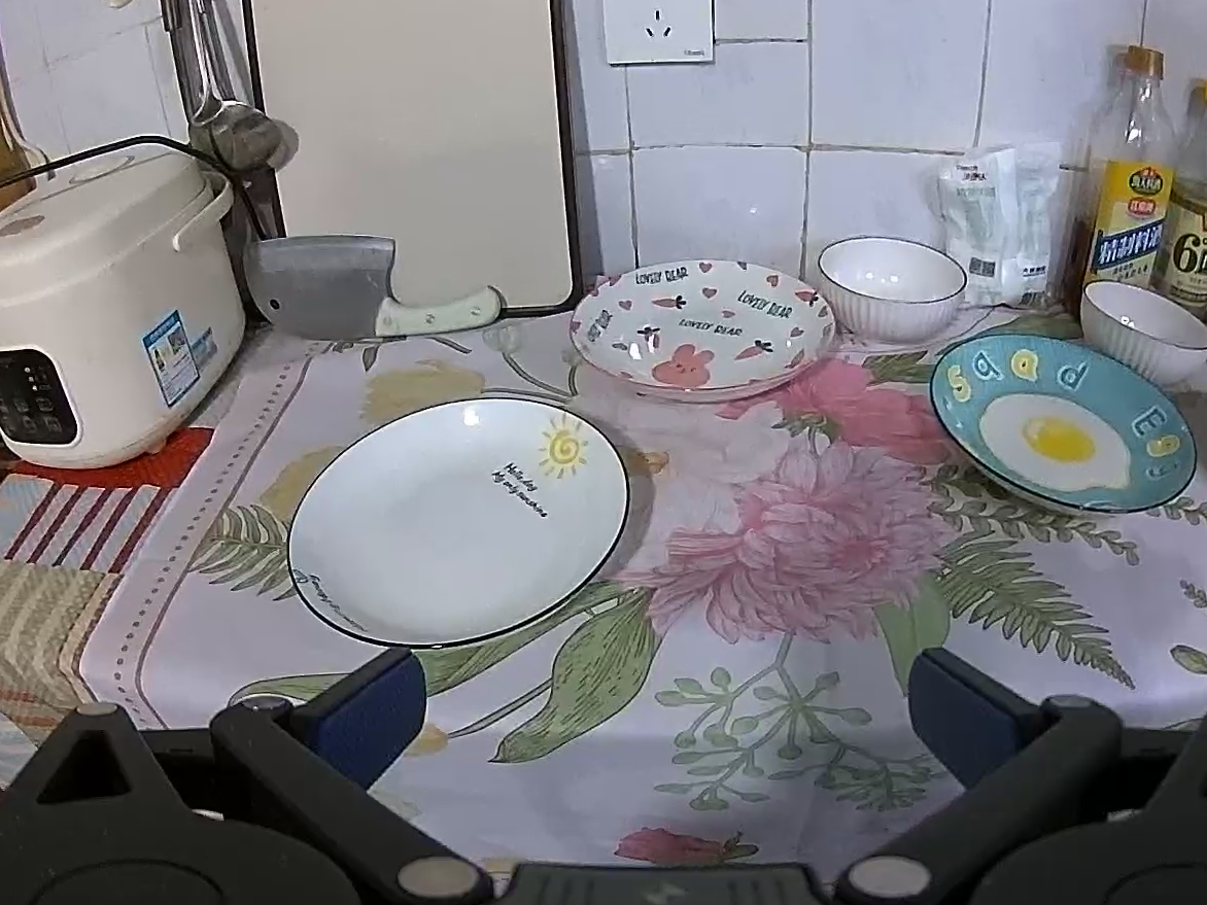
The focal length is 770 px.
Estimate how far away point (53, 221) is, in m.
0.417
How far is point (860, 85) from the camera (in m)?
0.565
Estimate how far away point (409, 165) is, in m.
0.585
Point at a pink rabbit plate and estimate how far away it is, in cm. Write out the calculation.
Location: (703, 331)
Endpoints: (572, 331), (834, 331)
Size in the image = 834 - 572 = 262 px
Actual size ~ 19.9 cm
Distance from the camera = focal length * actual size / size in the image = 770 * 19.9 / 262 = 58.5 cm
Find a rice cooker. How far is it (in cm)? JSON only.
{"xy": [97, 307], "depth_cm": 43.7}
